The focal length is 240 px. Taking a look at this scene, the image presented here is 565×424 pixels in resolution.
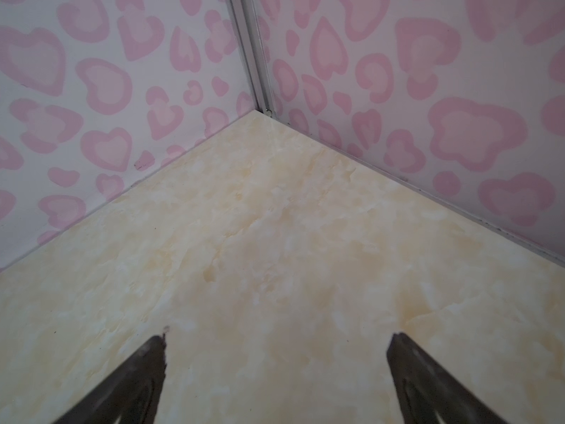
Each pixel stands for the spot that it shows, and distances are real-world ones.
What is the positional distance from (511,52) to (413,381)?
0.266 m

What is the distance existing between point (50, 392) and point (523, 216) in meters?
0.521

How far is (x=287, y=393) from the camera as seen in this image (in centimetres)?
19.0

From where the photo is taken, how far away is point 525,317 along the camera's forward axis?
7.58 inches

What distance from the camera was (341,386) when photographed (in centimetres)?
18.7

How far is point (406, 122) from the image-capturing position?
315 millimetres

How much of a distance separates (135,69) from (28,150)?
0.611ft

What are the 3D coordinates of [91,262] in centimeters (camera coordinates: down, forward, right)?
(6.5, 31.6, -26.2)

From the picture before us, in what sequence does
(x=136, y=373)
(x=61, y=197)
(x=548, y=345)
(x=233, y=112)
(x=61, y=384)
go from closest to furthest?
(x=136, y=373) → (x=548, y=345) → (x=61, y=384) → (x=61, y=197) → (x=233, y=112)

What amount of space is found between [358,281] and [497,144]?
19.7 centimetres

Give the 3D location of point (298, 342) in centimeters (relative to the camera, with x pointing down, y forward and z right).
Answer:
(10.9, 21.2, 1.4)

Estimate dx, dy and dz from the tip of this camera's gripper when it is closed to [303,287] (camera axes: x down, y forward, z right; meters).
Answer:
(0.021, 0.146, 0.025)

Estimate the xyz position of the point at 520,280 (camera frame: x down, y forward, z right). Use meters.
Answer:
(0.055, 0.209, 0.204)

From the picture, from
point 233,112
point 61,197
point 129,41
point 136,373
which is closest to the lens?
point 136,373

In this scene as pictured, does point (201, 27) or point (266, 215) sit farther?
point (201, 27)

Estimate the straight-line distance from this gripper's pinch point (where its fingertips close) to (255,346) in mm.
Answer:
139

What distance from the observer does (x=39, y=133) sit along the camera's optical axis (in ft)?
1.073

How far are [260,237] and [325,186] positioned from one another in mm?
108

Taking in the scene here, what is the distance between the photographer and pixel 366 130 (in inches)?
14.63

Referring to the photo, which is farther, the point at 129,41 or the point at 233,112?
the point at 233,112

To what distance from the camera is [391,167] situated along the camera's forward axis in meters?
0.371

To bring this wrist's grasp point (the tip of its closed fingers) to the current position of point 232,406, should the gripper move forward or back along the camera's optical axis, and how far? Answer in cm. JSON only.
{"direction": "forward", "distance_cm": 9.8}

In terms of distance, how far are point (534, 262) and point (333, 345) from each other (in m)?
0.192

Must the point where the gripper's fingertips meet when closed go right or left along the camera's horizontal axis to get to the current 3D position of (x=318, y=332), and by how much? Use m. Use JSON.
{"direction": "right", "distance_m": 0.036}

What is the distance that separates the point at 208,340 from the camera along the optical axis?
226 mm

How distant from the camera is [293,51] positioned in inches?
15.53
